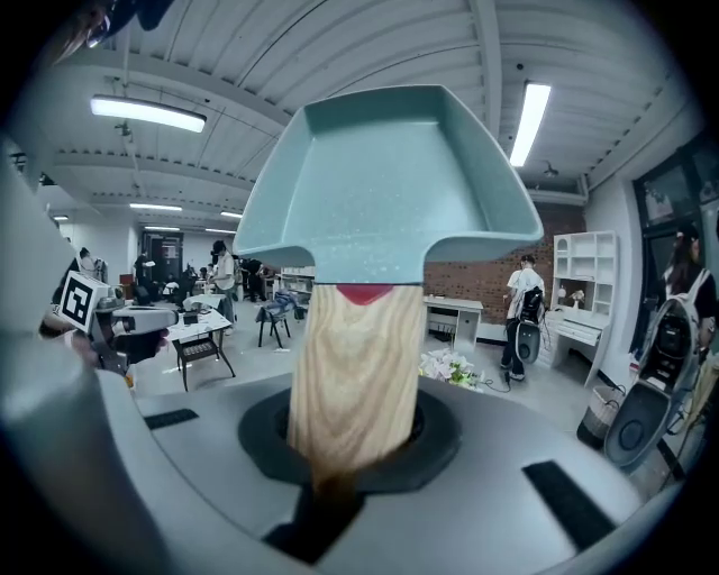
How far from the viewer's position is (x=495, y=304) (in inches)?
100.71

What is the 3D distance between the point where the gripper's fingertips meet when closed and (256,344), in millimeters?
3027

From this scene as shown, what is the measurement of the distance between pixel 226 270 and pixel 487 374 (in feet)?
14.075

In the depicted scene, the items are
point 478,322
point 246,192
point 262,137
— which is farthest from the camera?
point 246,192

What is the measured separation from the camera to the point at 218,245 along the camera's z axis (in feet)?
8.468

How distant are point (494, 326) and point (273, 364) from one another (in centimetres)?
368.8

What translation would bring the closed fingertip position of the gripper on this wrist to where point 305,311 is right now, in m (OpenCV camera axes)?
(-1.272, 0.657, 4.018)

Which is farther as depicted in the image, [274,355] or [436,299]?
[436,299]

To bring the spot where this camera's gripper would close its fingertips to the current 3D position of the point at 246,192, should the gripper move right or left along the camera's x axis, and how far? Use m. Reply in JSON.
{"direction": "left", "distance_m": 2.598}

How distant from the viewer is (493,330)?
2.570 meters

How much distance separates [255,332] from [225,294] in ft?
2.997

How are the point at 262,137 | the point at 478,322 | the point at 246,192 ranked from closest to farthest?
the point at 262,137 → the point at 478,322 → the point at 246,192

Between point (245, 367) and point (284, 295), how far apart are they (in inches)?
44.16

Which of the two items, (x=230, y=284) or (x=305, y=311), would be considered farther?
(x=305, y=311)

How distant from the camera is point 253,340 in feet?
8.448

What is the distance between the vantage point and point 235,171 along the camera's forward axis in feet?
7.883

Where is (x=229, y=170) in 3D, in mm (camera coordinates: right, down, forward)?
(-2305, -2070, 2333)

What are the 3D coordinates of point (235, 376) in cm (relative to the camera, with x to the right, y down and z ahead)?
(-142.6, 110.7, 161.2)

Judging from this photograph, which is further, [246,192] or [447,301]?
[246,192]

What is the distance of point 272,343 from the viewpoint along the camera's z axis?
2.597 m

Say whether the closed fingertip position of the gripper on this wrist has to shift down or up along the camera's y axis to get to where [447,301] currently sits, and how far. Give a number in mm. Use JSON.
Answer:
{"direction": "down", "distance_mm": 262}

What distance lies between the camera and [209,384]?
4.495 ft

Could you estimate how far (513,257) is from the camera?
2333mm

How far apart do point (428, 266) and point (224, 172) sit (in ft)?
14.332

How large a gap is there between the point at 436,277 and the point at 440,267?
0.216 m

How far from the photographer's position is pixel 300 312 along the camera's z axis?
12.884 feet

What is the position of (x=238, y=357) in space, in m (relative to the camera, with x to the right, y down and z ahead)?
(-1.667, 1.059, 2.024)
